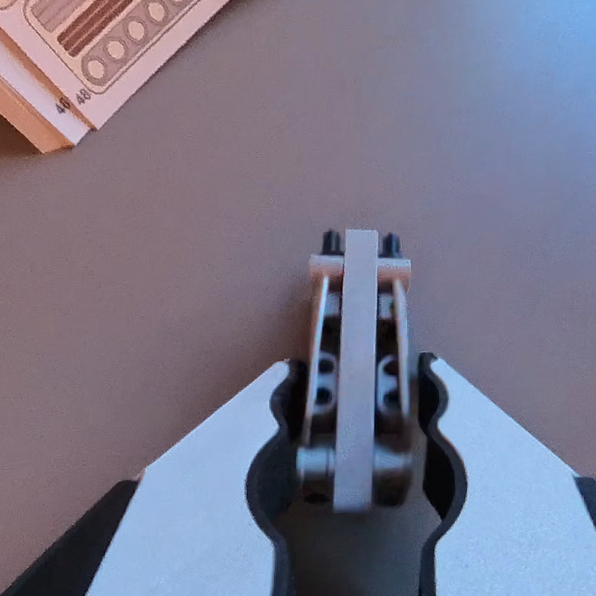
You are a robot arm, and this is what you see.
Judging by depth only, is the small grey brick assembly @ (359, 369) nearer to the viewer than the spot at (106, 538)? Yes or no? no
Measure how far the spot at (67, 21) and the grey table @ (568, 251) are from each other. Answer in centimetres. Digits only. 15.1
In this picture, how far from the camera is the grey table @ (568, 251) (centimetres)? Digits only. 16.0
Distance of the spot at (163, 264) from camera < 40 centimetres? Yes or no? yes
